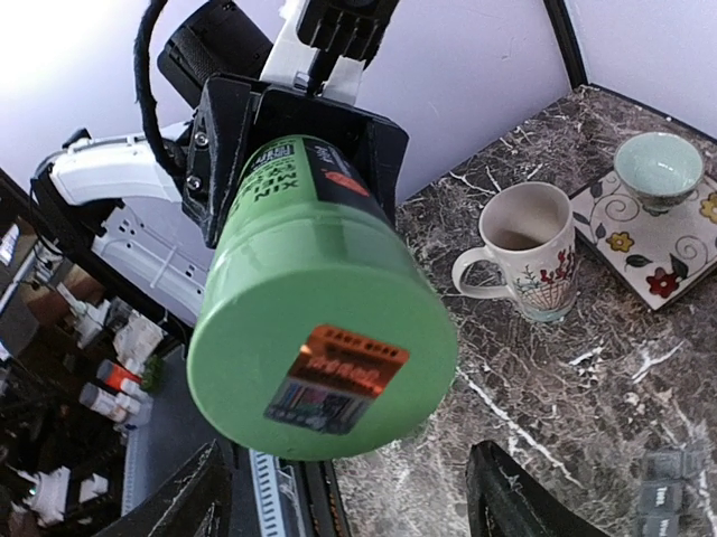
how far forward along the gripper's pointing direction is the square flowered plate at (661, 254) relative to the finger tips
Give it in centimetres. 25.3 centimetres
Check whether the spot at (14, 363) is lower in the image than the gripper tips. no
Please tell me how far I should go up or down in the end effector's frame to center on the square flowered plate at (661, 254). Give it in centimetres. down: 4.3 centimetres
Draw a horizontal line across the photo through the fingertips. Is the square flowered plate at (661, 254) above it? yes
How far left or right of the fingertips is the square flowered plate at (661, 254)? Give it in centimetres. right: 35.9 centimetres
